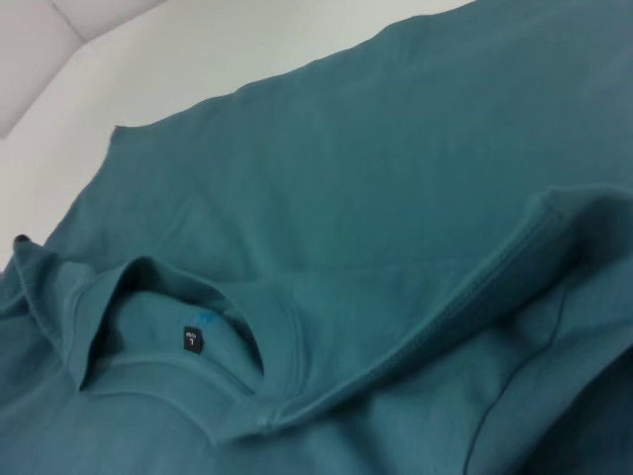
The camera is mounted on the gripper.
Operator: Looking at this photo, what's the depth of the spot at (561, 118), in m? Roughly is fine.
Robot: 0.34 metres
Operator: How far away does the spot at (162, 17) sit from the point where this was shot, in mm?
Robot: 962 millimetres
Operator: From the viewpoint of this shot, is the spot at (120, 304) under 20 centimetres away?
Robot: no
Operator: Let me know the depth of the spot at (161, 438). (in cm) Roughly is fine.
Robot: 33 centimetres
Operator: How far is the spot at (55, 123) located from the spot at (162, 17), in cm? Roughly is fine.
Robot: 24 centimetres
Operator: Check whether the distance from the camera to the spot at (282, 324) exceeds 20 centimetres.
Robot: yes
